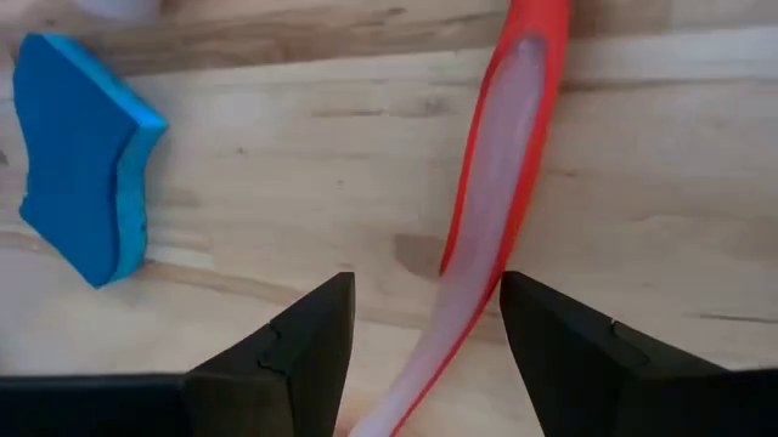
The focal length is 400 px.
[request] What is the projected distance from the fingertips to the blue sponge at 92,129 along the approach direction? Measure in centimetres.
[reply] 7.4 centimetres
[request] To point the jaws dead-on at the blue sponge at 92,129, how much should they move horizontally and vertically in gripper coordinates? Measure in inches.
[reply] left by 5.6 inches, up by 1.3 inches
